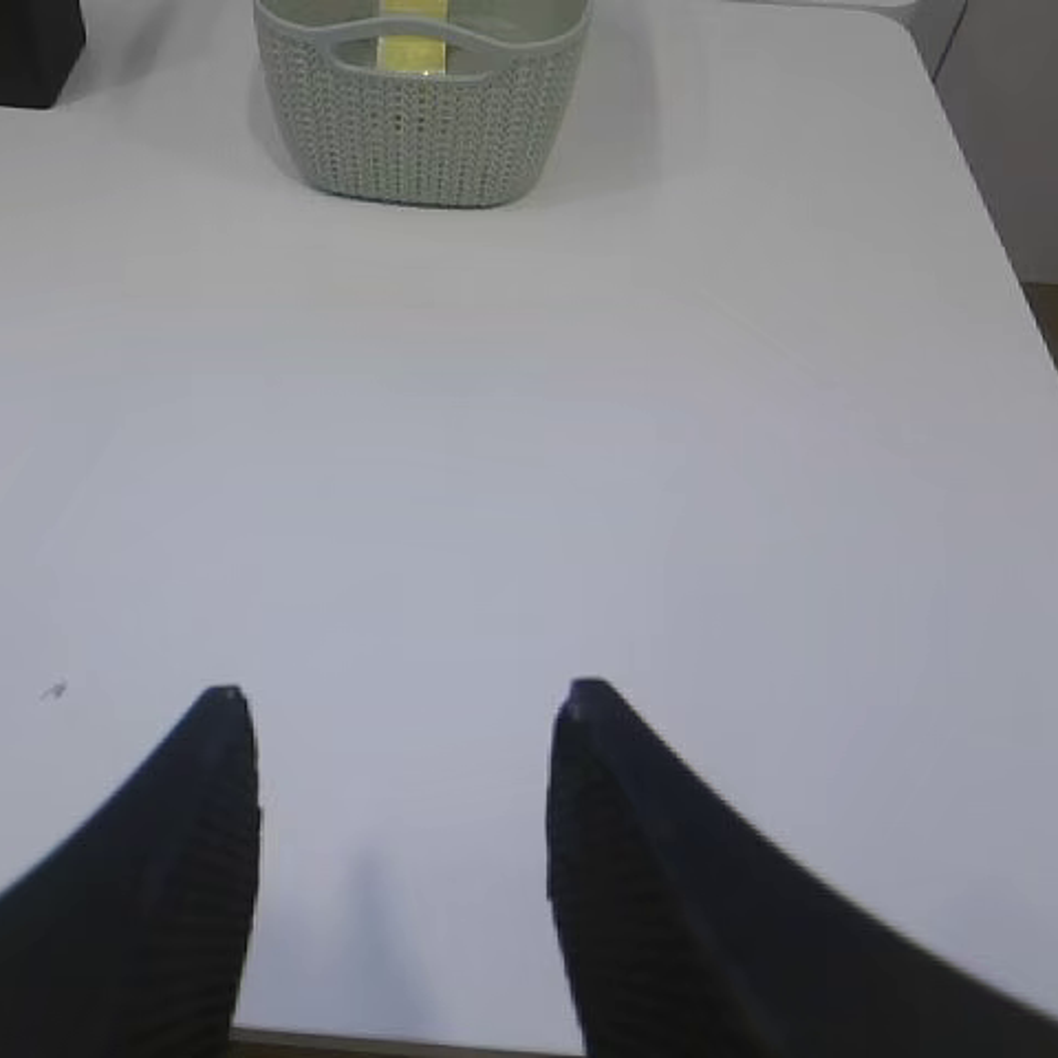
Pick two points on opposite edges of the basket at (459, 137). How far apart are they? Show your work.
True size ≈ 13.5 cm
Edge pixels: (274, 103), (567, 103)
Apparent size = 567 − 274 = 293 px
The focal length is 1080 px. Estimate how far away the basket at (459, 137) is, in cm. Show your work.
Depth = focal length × true size ÷ apparent size = 1080 × 13.5 ÷ 293 = 49.8 cm
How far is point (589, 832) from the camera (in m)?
0.10
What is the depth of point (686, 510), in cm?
41.8
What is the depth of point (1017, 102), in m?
0.99
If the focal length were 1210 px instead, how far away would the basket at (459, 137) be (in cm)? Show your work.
Depth = focal length × true size ÷ apparent size = 1210 × 13.5 ÷ 293 = 55.8 cm
